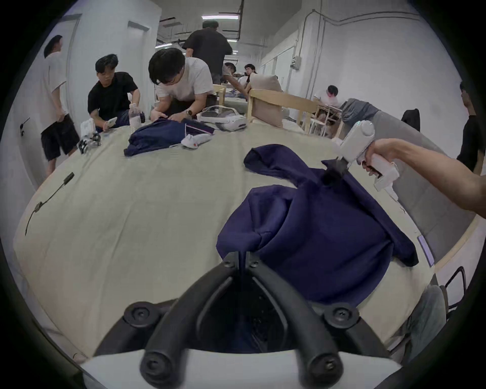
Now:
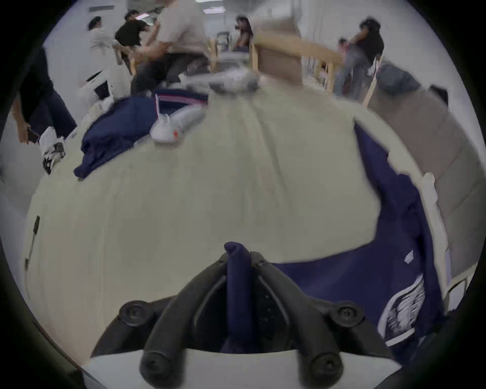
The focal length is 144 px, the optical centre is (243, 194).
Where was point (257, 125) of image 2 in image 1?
[238, 147]
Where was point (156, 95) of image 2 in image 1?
[185, 123]
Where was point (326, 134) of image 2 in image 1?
hidden
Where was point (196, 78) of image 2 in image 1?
[207, 118]
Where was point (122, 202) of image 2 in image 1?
[163, 166]
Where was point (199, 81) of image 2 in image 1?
[209, 120]
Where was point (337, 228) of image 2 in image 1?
[270, 187]
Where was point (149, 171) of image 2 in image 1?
[180, 158]
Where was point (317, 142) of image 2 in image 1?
hidden
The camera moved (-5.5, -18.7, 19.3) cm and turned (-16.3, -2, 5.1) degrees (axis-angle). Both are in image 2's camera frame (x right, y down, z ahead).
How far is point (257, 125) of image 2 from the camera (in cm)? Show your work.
Match in image 1: (238, 147)
Lens distortion: too large to triangulate
Depth by eye ≈ 28.8 cm
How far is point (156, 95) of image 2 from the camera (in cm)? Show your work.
Match in image 1: (185, 123)
Lens distortion: too large to triangulate
Depth by eye ≈ 25.5 cm
